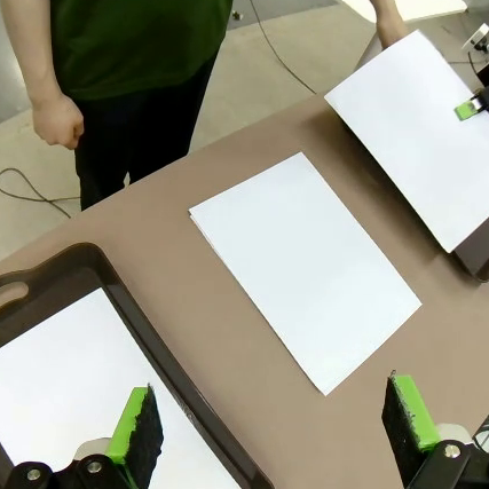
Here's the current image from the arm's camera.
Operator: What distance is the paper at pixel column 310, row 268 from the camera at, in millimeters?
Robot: 564
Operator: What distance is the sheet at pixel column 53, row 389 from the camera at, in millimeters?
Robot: 430
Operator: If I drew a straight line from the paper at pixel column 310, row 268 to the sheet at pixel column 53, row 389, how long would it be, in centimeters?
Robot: 36.8
